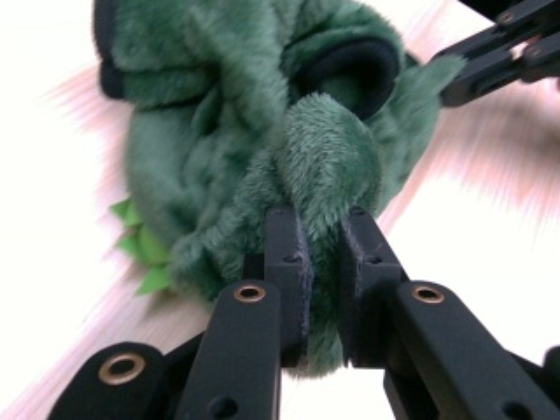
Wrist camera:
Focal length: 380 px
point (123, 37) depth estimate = 0.148 m
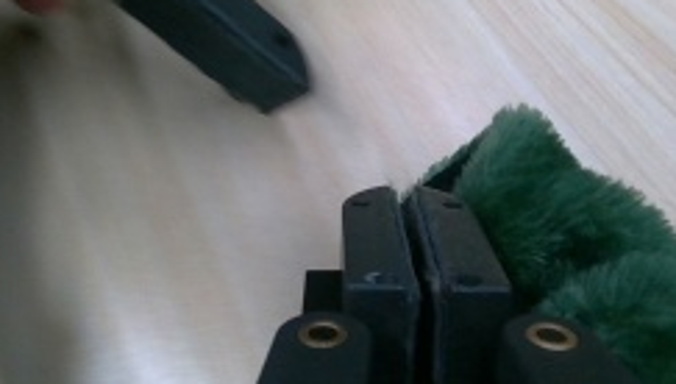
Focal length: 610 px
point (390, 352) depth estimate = 0.073 m
